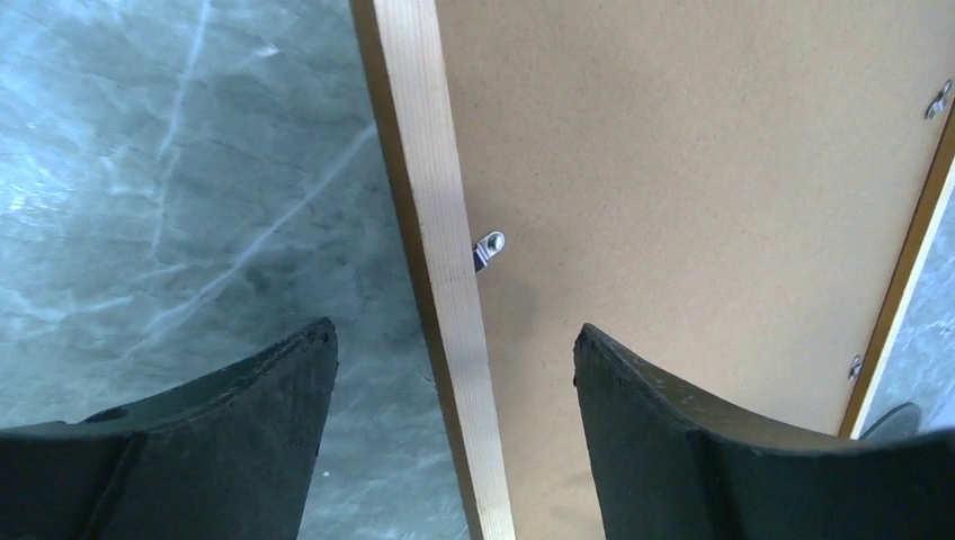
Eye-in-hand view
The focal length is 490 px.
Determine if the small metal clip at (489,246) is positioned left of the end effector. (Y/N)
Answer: N
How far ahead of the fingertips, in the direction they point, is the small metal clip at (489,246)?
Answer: Along the gripper's pointing direction, the small metal clip at (489,246) lies ahead of the fingertips by 2.7 centimeters.
